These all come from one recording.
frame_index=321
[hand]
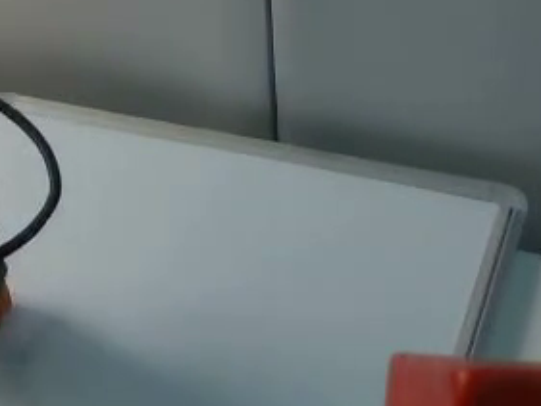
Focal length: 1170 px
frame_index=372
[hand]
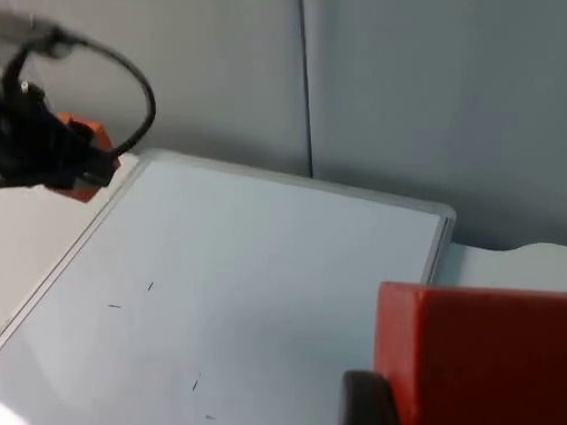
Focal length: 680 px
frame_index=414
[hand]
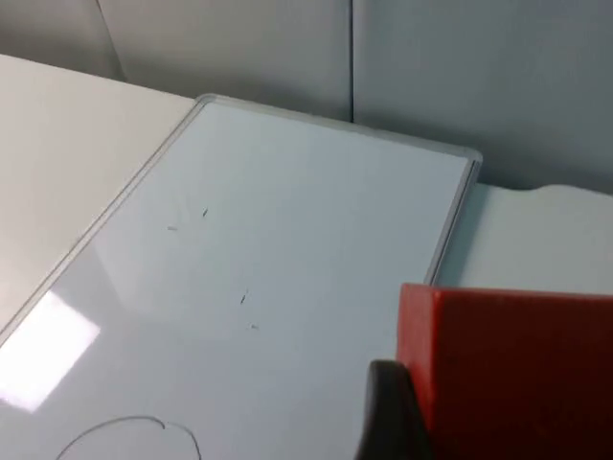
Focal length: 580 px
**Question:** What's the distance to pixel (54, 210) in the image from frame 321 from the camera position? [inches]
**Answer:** 30.5 inches

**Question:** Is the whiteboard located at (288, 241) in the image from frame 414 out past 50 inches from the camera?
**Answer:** No

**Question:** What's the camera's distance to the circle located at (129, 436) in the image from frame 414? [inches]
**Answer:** 20.3 inches

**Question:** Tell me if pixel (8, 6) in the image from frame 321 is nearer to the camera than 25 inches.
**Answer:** No

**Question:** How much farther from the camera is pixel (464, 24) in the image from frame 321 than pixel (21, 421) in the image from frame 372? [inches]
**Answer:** 5.0 inches

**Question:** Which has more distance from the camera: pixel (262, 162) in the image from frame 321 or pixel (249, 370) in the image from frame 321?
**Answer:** Pixel (262, 162) in the image from frame 321

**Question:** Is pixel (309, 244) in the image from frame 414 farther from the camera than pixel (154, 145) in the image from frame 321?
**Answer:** No

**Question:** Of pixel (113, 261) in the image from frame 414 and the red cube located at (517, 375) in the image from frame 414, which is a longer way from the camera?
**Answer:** Pixel (113, 261) in the image from frame 414

